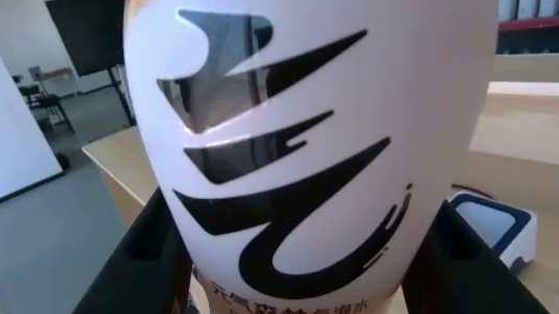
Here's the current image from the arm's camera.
Which is closest to the camera between the spot at (x=531, y=146) and the spot at (x=515, y=47)?
spot at (x=531, y=146)
What's the as-the-crow-flies distance from the spot at (x=542, y=181) to the spot at (x=543, y=175) (meters)? Just the number.
0.016
Looking at this photo, is the spot at (x=512, y=14) farther from the camera than the spot at (x=543, y=175)? Yes or no?
yes
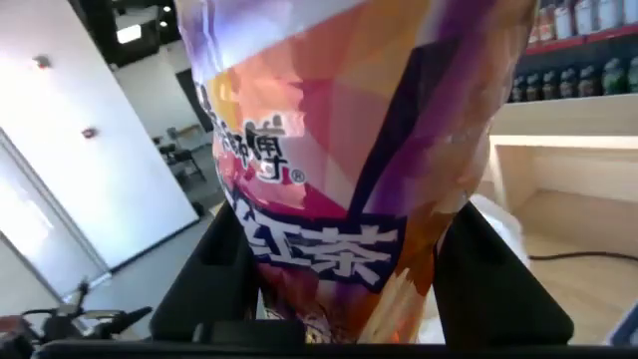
Which is closest to the camera between the spot at (x=625, y=274) and the spot at (x=617, y=179)?
spot at (x=625, y=274)
What's the as-the-crow-flies distance from the spot at (x=593, y=204) to the spot at (x=633, y=236) (meters)? Just the number.
0.087
Looking at this photo, is the spot at (x=532, y=170) farther from the camera than the spot at (x=633, y=236)? Yes or no?
yes
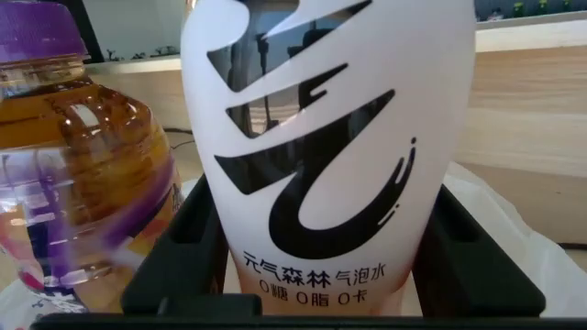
Which is closest to the camera between the spot at (x=277, y=299) and the spot at (x=27, y=305)?
spot at (x=277, y=299)
What's the as-the-crow-flies distance from the spot at (x=16, y=303) to the spot at (x=151, y=208) (meters)? Just the number.
0.114
Looking at this photo, is the spot at (x=291, y=219) farther from the camera than the spot at (x=16, y=303)? Yes or no?
no
